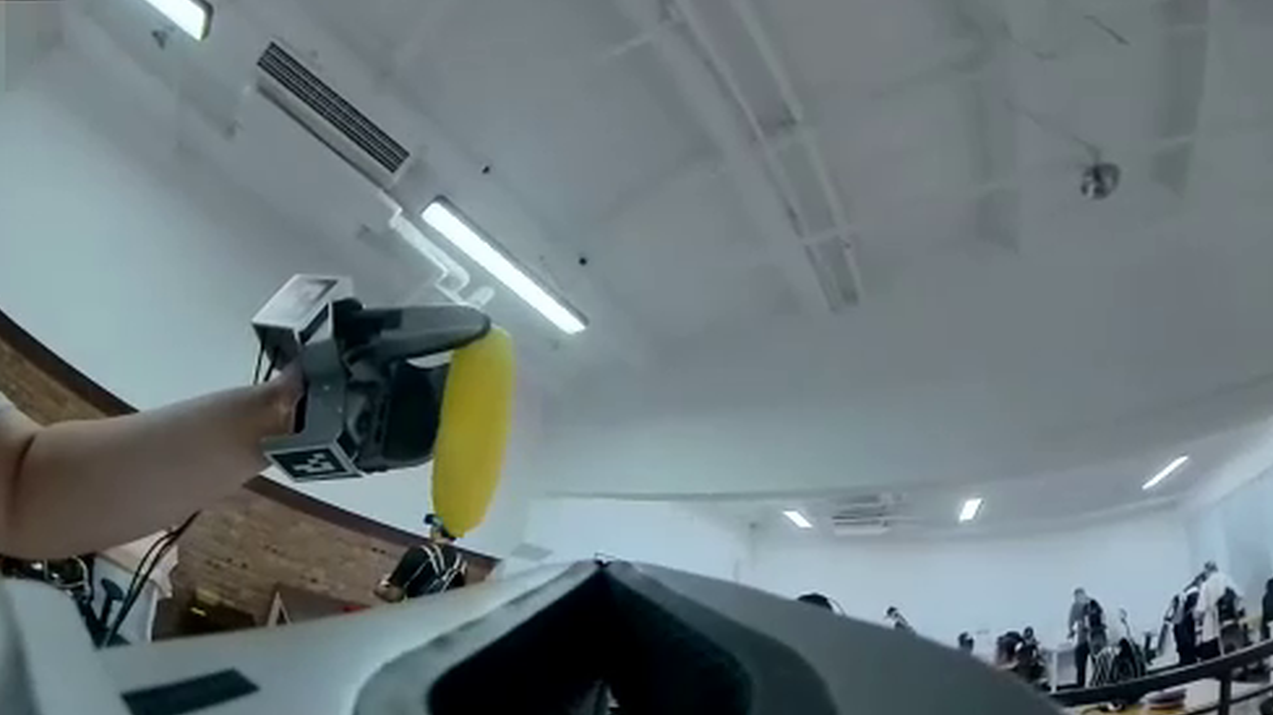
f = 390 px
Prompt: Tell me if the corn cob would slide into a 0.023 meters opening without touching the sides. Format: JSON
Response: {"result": false}

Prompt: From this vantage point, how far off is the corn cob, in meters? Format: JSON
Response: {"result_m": 0.273}

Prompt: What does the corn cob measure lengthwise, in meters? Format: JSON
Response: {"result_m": 0.157}

